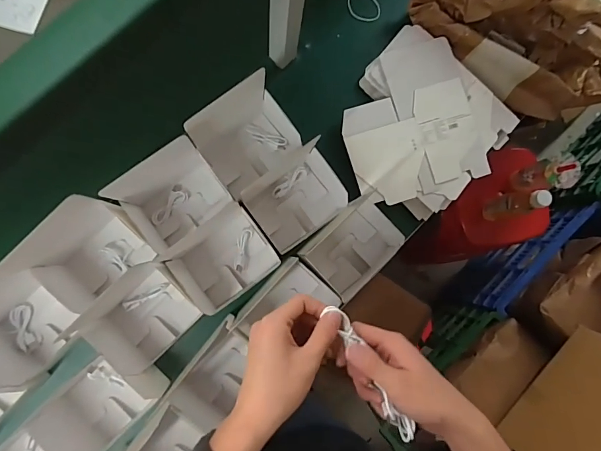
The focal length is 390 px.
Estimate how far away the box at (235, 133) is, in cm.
63.8
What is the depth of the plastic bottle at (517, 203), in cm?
98.6
